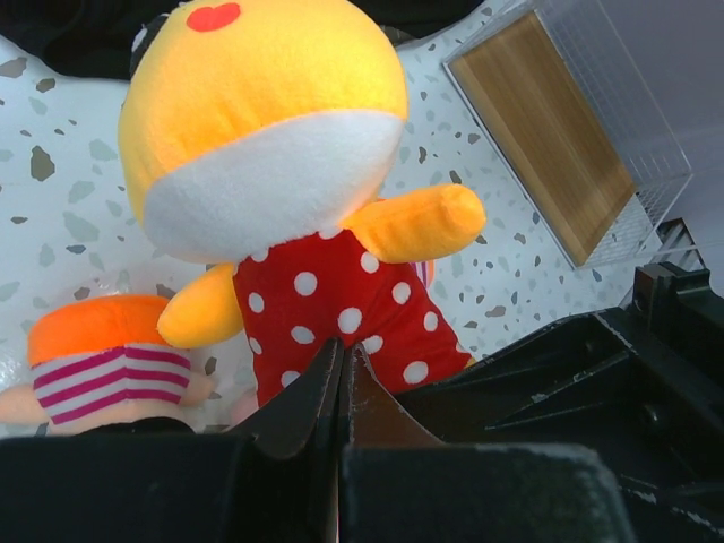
Would you say the bear near (273,148) lies more than 0.2 m from where the camera is? Return a boolean.
False

dist the bear near (273,148) to the point at (375,126), in m?
Looks like 0.031 m.

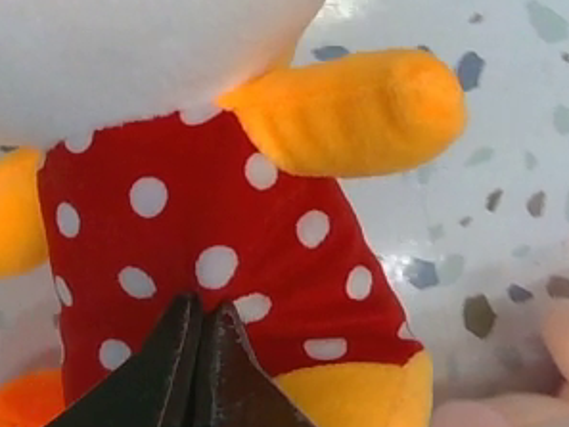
Would you say the point at (112,334) lies more than 0.07 m from where the camera is? Return a boolean.
True

dist the point at (382,295) to the point at (112,334), in m?
Looks like 0.057 m.

